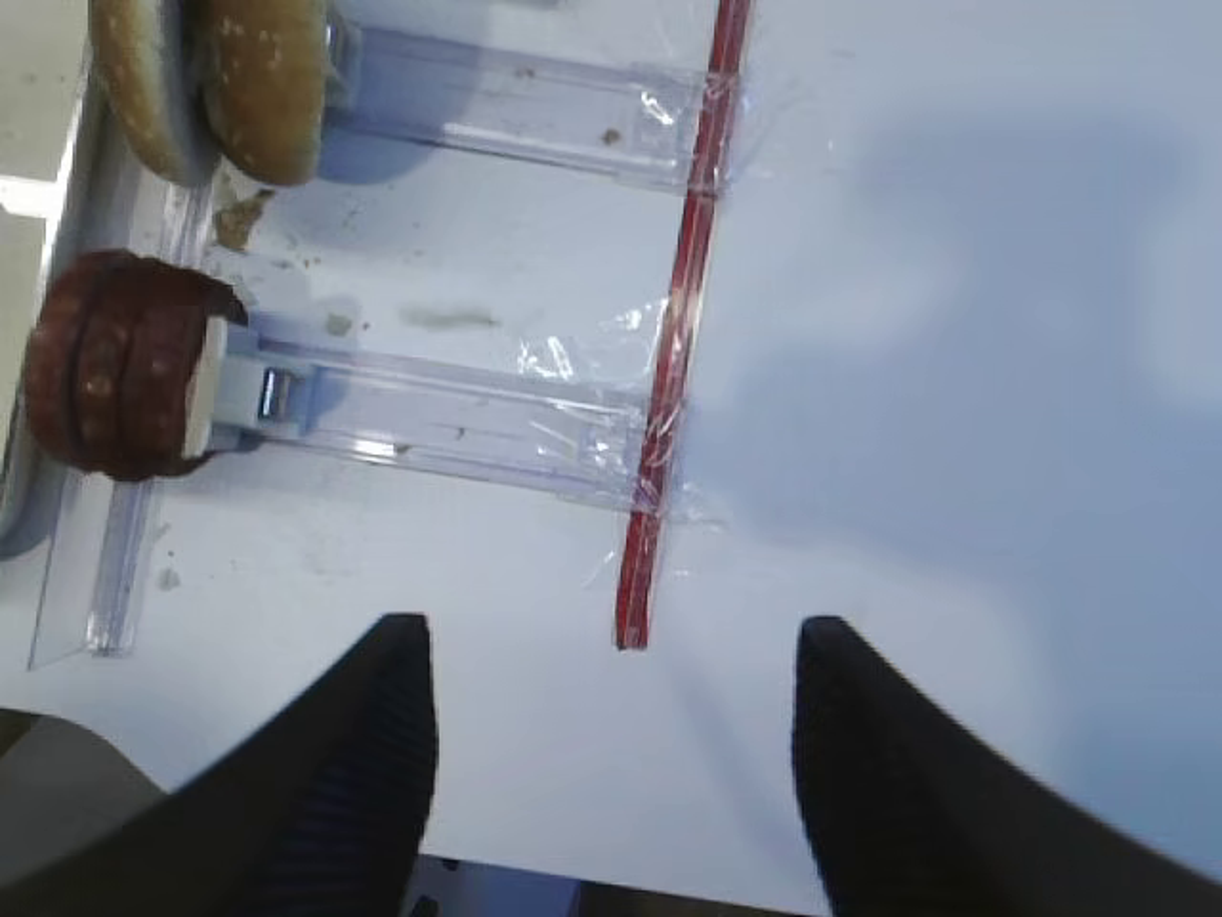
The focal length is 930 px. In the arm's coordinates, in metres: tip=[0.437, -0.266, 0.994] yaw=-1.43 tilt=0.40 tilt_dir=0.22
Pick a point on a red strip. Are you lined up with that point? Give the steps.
Red strip: pixel (680, 323)
Going straight down, the gripper lands at: (629, 543)
Offset right in the image ≈ 0.016 m
Offset up in the image ≈ 0.072 m
Image right, in the arm's axes = (cos(yaw), sin(yaw)) = (cos(-1.43), sin(-1.43)) = (0.140, -0.990)
Image up, in the arm's axes = (-sin(yaw), cos(yaw)) = (0.990, 0.140)
Move = offset right * image right + offset up * image up = 0.016 * (0.140, -0.990) + 0.072 * (0.990, 0.140) = (0.074, -0.006) m
New position = tip + move = (0.437, -0.266) + (0.074, -0.006) = (0.511, -0.272) m
Length of the move = sqrt(0.074^2 + (-0.006)^2) = 0.074 m
Lined up (within 0.02 m)? 0.074 >= 0.02, so no
